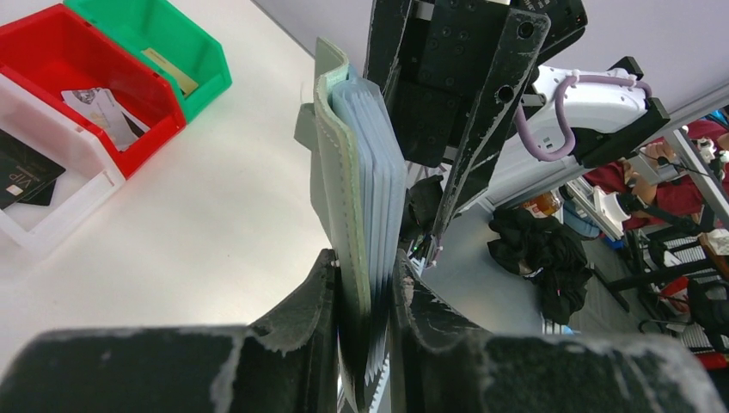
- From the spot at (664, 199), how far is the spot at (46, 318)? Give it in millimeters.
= 1732
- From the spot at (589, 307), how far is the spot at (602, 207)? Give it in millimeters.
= 1810
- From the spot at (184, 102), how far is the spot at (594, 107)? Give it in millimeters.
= 511
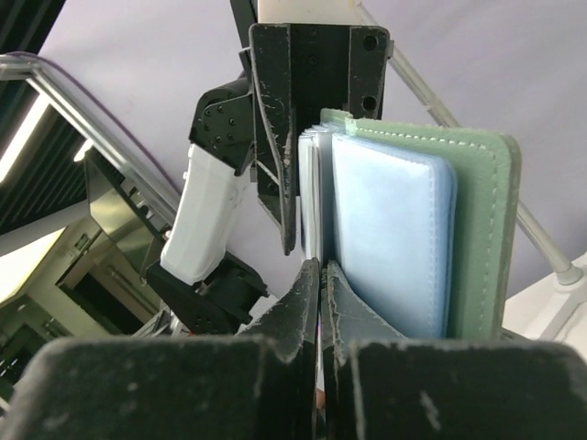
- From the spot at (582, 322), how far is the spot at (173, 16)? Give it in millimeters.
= 792
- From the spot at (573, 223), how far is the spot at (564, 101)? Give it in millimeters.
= 204
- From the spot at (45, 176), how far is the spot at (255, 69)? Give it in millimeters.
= 4383
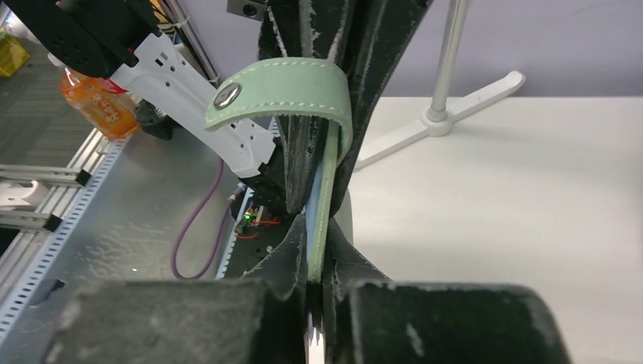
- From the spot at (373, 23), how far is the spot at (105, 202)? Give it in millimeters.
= 722
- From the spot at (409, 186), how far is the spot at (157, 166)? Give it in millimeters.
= 512
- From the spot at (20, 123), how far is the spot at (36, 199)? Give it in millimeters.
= 2253
